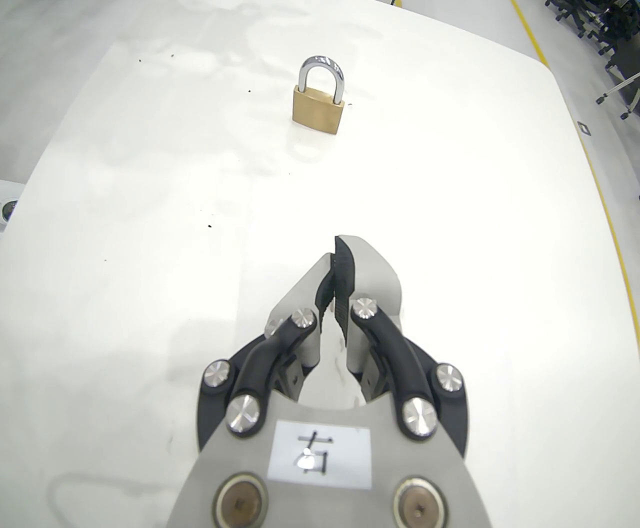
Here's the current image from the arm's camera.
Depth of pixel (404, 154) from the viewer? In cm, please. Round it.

24 cm

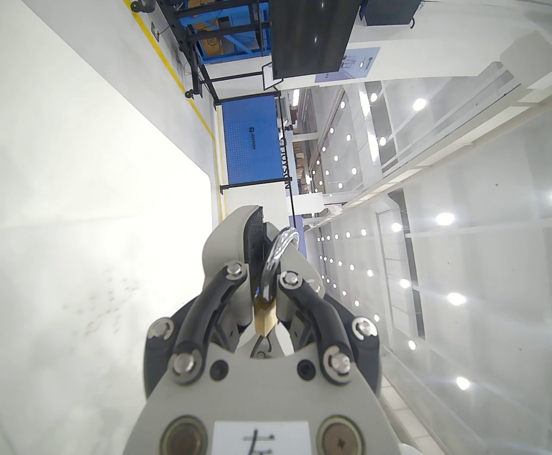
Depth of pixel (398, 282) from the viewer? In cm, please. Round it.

596 cm

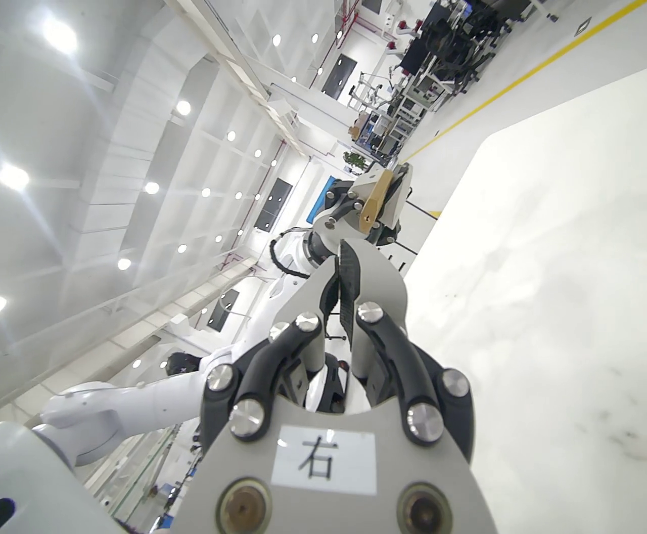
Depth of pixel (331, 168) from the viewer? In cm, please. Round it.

671 cm

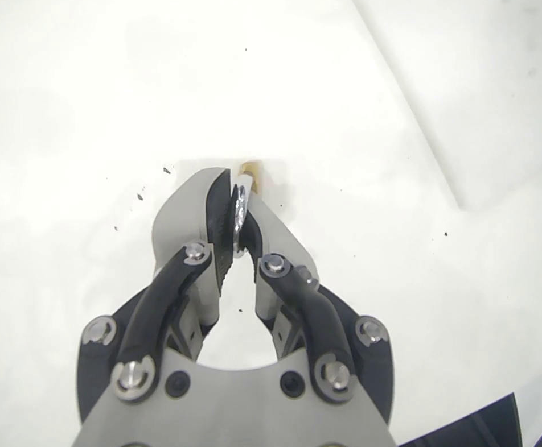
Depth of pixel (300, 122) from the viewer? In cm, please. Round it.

17 cm

